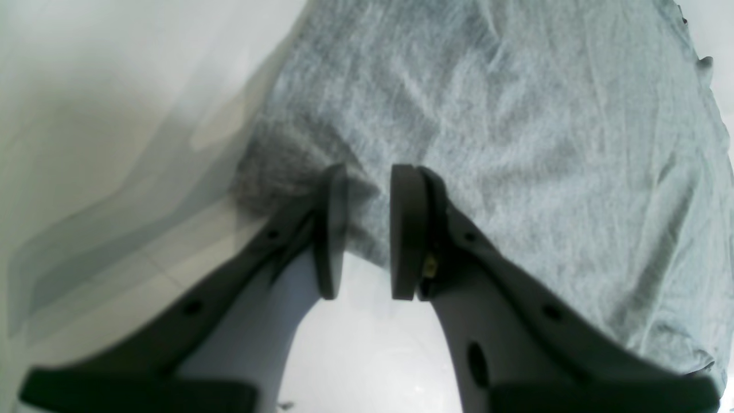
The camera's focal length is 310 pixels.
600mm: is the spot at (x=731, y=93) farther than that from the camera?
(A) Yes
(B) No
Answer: (B) No
